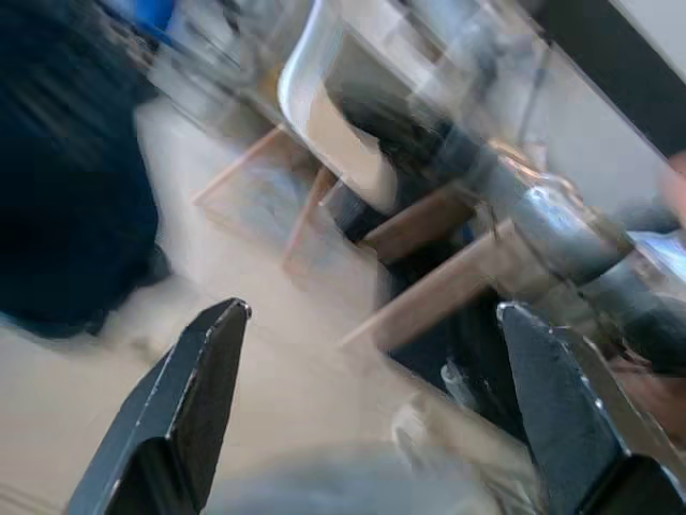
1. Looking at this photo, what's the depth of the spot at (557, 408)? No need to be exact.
8 cm
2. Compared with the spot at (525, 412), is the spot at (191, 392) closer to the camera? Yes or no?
Yes
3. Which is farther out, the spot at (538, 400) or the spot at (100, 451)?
The spot at (538, 400)
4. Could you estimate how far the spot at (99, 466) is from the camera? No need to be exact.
6 cm
